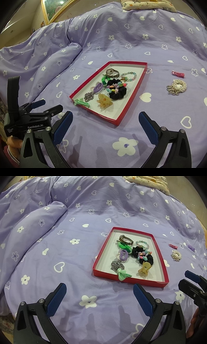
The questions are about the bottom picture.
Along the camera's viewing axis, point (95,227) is 40 cm out.
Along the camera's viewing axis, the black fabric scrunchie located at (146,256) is 23 cm out.
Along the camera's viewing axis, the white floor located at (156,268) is 21 cm out.
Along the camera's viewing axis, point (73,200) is 47 cm out.
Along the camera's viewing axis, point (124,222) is 43 cm out.
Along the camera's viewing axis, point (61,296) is 9 cm out.
